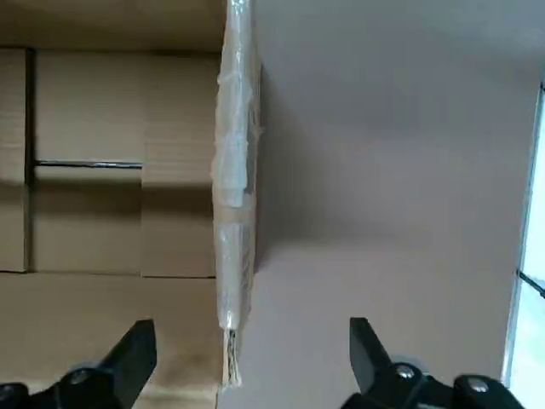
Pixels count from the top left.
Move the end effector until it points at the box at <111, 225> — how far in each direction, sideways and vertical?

Approximately 15.9 cm to the left and 1.3 cm up.

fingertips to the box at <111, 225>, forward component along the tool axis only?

Roughly 18.4 cm.

